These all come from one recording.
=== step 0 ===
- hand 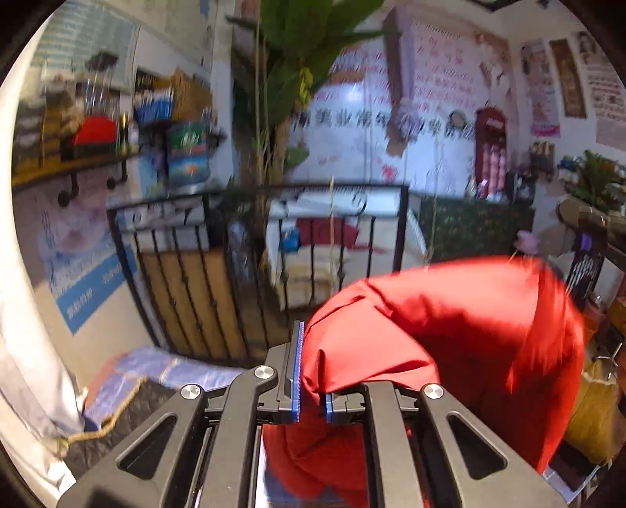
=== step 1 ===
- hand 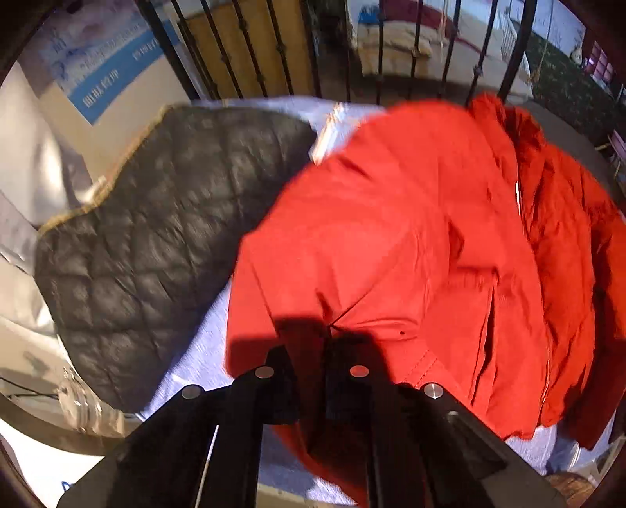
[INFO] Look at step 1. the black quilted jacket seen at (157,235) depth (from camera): 0.2 m
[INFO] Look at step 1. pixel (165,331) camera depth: 0.2 m
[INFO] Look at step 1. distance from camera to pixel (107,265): 0.2 m
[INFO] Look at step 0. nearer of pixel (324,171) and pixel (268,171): pixel (268,171)
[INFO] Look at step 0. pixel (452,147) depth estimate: 2.2 m
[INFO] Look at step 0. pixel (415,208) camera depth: 2.2 m
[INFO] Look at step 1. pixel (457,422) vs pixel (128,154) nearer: pixel (457,422)
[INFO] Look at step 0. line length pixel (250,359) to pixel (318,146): 2.1 m
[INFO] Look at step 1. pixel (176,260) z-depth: 0.2 m
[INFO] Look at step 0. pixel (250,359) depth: 1.1 m
